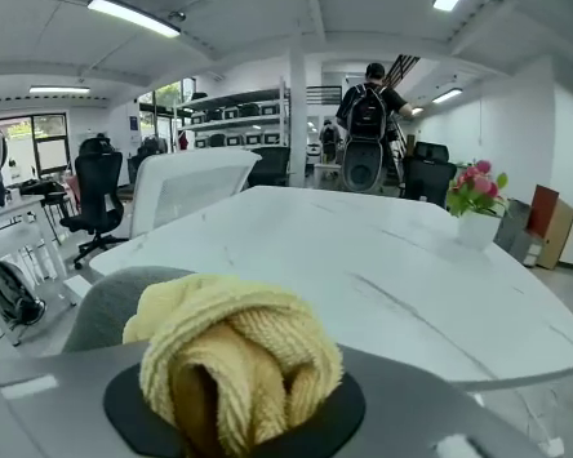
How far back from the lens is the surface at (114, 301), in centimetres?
That's 12.4cm.

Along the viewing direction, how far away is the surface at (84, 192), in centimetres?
104.0cm or so.

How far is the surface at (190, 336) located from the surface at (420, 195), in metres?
My estimate is 2.257m.

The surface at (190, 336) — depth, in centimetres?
The surface at (190, 336) sits about 6.0cm away.

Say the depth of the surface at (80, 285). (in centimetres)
Approximately 32.7cm.

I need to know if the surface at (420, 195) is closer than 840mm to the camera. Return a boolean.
false

